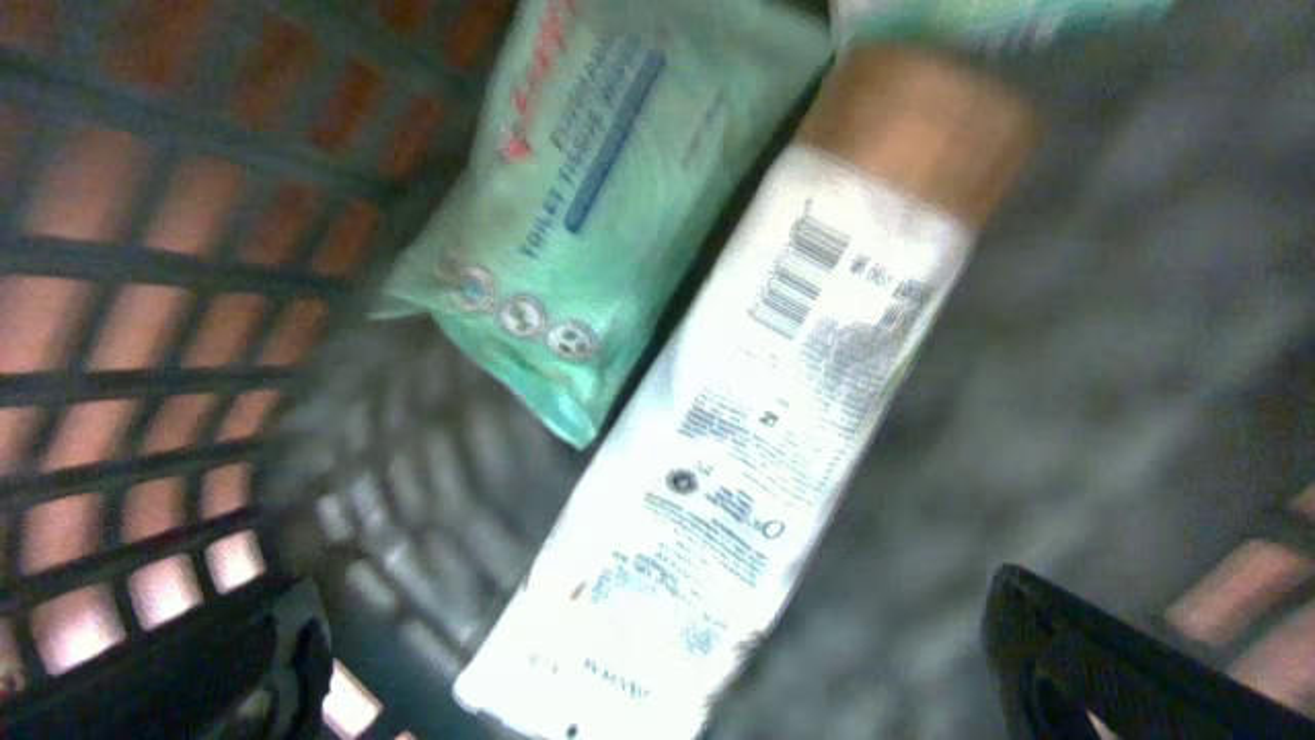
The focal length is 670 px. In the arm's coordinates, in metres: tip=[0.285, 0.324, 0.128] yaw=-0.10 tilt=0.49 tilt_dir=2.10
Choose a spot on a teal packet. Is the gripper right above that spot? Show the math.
Teal packet: pixel (646, 89)
Spot straight below the gripper: (739, 494)
Gap right in the image ≈ -0.027 m
Gap up in the image ≈ 0.101 m
Image right, in the arm's axes = (cos(yaw), sin(yaw)) = (cos(-0.10), sin(-0.10)) = (0.995, -0.100)
Image up, in the arm's axes = (-sin(yaw), cos(yaw)) = (0.100, 0.995)
Move = gap right · image right + gap up · image up = -0.027 · (0.995, -0.100) + 0.101 · (0.100, 0.995) = (-0.017, 0.103) m
New position = tip + move = (0.285, 0.324) + (-0.017, 0.103) = (0.268, 0.427) m
Length of the move = √((-0.017)² + 0.103²) = 0.104 m
Lined up (within 0.02 m)? 0.104 ≥ 0.02, so no
